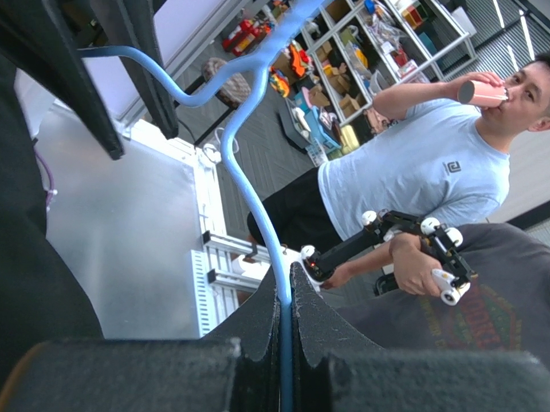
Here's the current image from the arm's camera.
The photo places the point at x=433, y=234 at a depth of seventy-eight centimetres.
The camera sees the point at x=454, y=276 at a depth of seventy-nine centimetres.
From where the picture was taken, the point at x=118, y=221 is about seventy-eight centimetres away.
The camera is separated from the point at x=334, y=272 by one hundred five centimetres.
